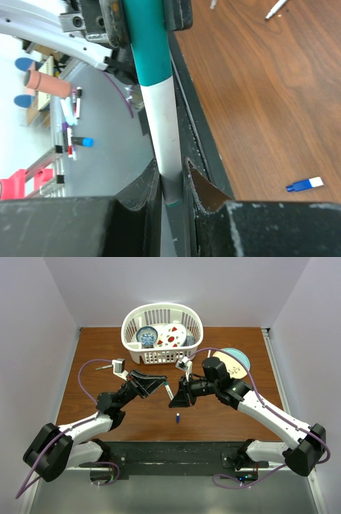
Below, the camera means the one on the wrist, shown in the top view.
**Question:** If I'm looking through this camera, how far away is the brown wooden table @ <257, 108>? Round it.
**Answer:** Looking through the camera, the brown wooden table @ <257, 108> is about 36 cm away.

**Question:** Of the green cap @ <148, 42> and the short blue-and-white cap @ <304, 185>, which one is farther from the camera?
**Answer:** In terms of distance to the camera, between the short blue-and-white cap @ <304, 185> and the green cap @ <148, 42> the larger belongs to the short blue-and-white cap.

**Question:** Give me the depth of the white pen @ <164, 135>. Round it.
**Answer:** The camera is separated from the white pen @ <164, 135> by 10 cm.

